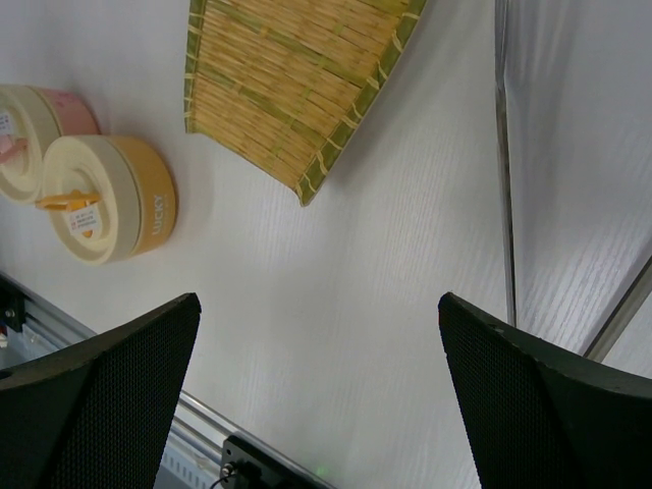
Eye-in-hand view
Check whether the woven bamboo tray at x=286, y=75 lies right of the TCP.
no
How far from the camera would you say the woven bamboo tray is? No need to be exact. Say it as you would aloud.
twenty-eight centimetres
